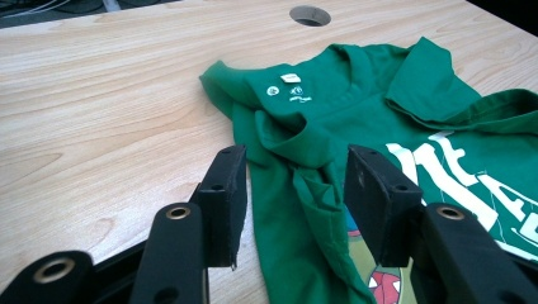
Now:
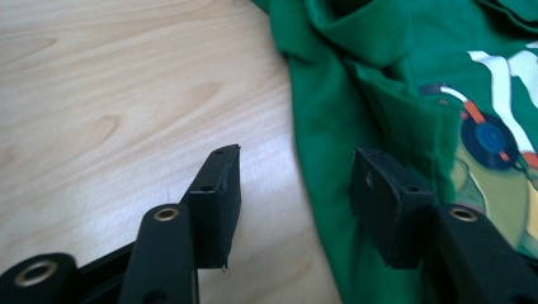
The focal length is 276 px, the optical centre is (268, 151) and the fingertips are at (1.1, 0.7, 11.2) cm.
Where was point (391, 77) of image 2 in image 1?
[323, 177]
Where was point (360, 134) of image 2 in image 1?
[301, 225]
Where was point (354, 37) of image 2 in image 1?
[290, 153]
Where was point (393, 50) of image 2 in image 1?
[321, 158]
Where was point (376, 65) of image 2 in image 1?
[311, 167]
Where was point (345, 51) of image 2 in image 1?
[288, 159]
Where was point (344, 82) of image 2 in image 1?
[286, 183]
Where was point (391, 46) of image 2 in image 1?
[319, 156]
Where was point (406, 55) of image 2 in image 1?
[332, 160]
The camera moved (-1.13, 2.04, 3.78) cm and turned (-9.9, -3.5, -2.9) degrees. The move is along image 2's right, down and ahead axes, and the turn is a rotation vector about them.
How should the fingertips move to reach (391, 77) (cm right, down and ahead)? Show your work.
In image 1: (323, 177)
Lens distortion: small
Without the rotation = (323, 177) rotated by (9.9, 3.5, 2.9) degrees = (340, 132)
Parallax in y = 132 - 77 = 55 px
Pixels from centre = 132 - 151 = -19 px
Depth = (focal length * move down - pixels from centre * move ahead) / parallax = (276 * 2.04 - (-19) * 3.78) / 55 = (563.04 - (-71.82)) / 55 = 634.86 / 55 = 11.5 cm
Right of the camera = (x - centre x) * depth / focal length = (391 - 268) * 11.5 / 276 = 5.1 cm
Down from the camera = (y - centre y) * depth / focal length = (77 - 151) * 11.5 / 276 = -3.1 cm
Offset = (right, down, depth) - fingertips = (5.1, -3.1, 11.5) - (1.1, 0.7, 11.2) = (4.0, -3.8, 0.3) cm
Between the fingers? no
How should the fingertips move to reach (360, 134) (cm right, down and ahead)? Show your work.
In image 1: (301, 225)
Lens distortion: small
Without the rotation = (301, 225) rotated by (9.9, 3.5, 2.9) degrees = (314, 178)
Parallax in x = 314 - 360 = -46 px
Pixels from centre = 314 - 268 = 46 px
Depth = (focal length * move right - pixels from centre * move ahead) / parallax = (276 * (-1.13) - 46 * 3.78) / (-46) = (-311.88 - 173.88) / (-46) = -485.76 / (-46) = 10.6 cm
Right of the camera = (x - centre x) * depth / focal length = (360 - 268) * 10.6 / 276 = 3.5 cm
Down from the camera = (y - centre y) * depth / focal length = (134 - 151) * 10.6 / 276 = -0.7 cm
Offset = (right, down, depth) - fingertips = (3.5, -0.7, 10.6) - (1.1, 0.7, 11.2) = (2.4, -1.4, -0.6) cm
Between the fingers? maybe
